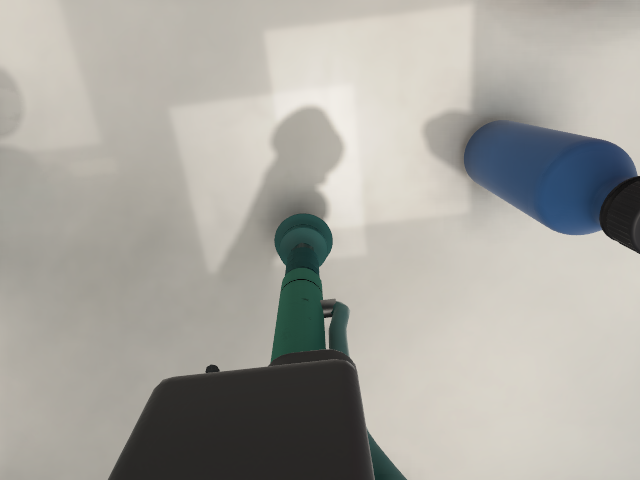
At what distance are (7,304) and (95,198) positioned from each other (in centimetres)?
10.4

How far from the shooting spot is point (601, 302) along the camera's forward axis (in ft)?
0.943

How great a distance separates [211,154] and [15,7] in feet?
0.400

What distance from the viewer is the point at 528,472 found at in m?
0.347

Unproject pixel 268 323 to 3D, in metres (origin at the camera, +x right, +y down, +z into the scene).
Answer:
(-0.036, 0.059, 0.288)

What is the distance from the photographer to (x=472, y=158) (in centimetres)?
23.2

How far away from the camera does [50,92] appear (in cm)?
23.0

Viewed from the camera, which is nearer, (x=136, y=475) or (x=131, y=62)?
(x=136, y=475)

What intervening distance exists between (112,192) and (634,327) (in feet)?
1.209

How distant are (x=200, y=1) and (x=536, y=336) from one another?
11.99 inches

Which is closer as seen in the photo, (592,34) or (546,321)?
(592,34)

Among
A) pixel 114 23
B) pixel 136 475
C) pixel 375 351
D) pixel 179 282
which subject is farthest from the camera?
pixel 375 351

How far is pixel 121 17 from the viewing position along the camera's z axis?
0.217 meters

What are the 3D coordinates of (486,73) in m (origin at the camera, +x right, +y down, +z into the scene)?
(0.094, -0.094, 0.231)

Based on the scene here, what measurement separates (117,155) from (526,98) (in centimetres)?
24.2

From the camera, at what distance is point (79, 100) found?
23.2cm

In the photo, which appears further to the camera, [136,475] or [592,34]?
[592,34]

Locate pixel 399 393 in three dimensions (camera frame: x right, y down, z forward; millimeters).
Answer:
(61, 117, 313)

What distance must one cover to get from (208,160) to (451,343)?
0.210m

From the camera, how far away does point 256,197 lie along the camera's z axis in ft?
0.835

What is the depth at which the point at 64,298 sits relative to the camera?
0.277 m

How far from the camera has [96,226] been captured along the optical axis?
25.9cm

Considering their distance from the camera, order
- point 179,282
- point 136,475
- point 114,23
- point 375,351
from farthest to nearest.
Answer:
point 375,351 > point 179,282 > point 114,23 > point 136,475
